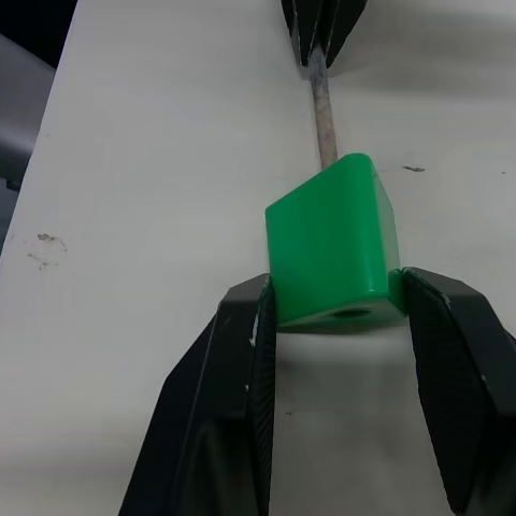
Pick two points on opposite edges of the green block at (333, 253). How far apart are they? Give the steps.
Real span: about 3.3 cm
Endpoints: (325, 169), (340, 322)
Span in pixels = sqrt((340 - 325)^2 + (322 - 169)^2) = 154 px
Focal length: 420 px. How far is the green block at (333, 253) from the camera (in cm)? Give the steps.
Distance from the camera = focal length * real span / span in pixels = 420 * 3.3 / 154 = 9.0 cm
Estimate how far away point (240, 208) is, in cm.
10.8
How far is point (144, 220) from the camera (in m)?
0.105
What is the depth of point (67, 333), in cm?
9.4
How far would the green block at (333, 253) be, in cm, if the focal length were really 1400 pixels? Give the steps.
Distance from the camera = focal length * real span / span in pixels = 1400 * 3.3 / 154 = 30.0 cm
